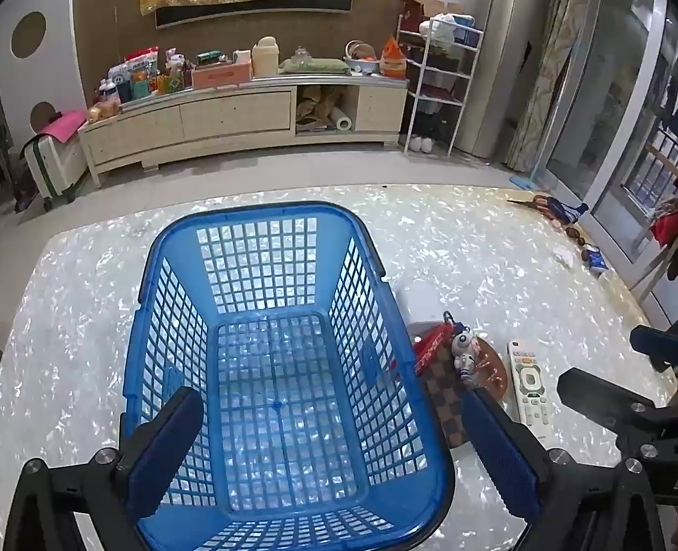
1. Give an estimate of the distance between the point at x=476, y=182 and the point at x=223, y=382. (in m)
1.824m
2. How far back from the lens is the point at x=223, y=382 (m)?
0.296m
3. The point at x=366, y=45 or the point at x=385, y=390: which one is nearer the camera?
The point at x=385, y=390
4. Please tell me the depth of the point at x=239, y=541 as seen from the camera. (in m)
0.135m
